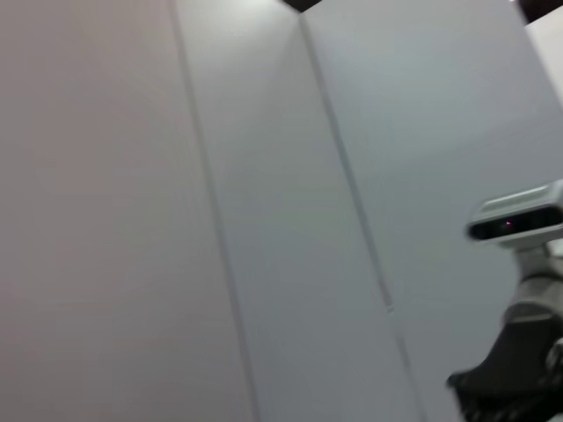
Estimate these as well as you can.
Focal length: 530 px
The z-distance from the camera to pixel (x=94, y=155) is 26 inches.
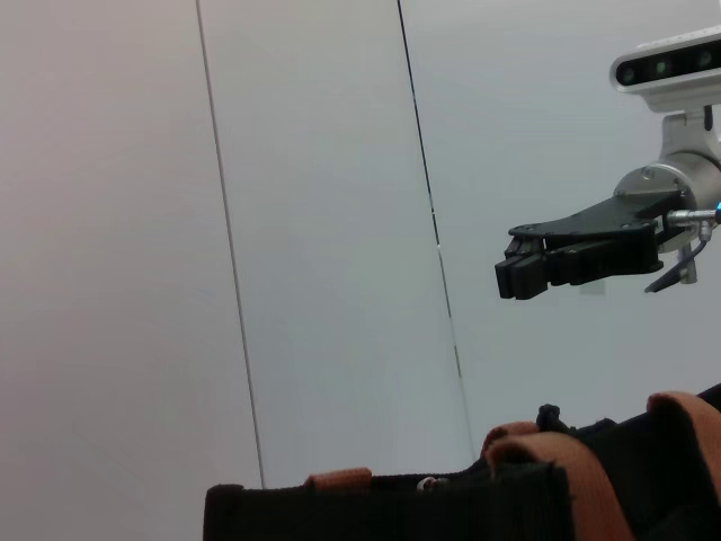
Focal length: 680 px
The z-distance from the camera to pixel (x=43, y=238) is 22 inches.
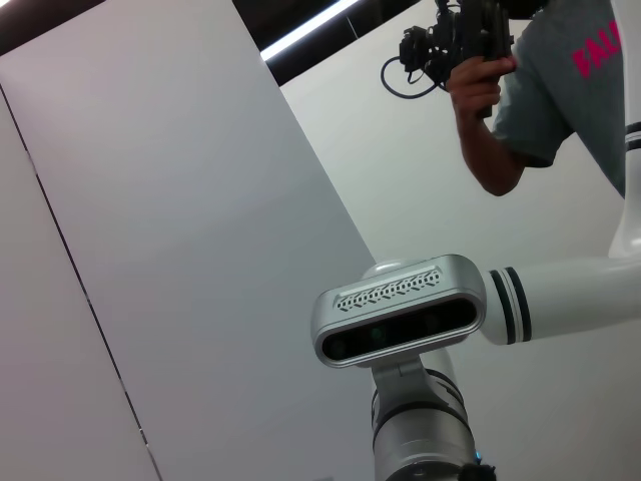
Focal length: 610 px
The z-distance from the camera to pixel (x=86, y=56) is 39 inches.
